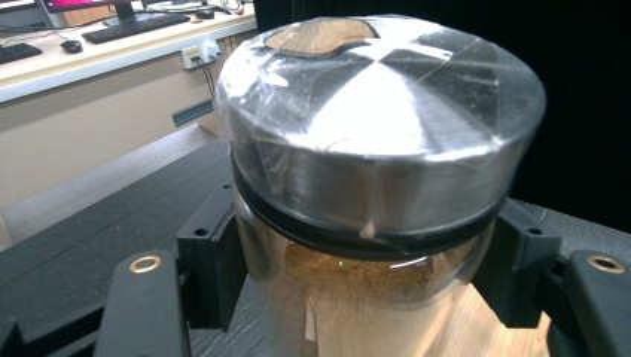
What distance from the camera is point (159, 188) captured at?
239mm

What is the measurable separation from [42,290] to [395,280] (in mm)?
206

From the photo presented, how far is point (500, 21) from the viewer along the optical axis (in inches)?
36.01

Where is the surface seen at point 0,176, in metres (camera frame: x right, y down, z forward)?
(-1.068, -0.009, 1.089)

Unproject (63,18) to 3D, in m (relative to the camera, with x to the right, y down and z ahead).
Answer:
(-1.143, -0.726, 1.451)

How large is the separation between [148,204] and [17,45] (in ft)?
5.098

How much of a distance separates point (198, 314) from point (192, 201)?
160 mm

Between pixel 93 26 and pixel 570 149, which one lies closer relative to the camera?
pixel 570 149

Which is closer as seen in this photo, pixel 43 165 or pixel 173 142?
pixel 43 165

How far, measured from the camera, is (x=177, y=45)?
1.345 meters

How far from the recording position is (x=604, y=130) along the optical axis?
3.032ft

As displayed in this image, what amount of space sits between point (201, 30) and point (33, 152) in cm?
79.6

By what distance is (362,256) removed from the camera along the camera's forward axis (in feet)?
0.202

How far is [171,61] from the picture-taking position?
1369mm

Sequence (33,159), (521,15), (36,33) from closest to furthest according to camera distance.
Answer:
(521,15), (33,159), (36,33)

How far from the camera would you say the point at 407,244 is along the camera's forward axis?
0.199 feet

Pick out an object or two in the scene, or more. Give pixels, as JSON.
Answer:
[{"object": "glass", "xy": [357, 290]}]

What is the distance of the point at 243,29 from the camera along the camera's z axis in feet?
5.012
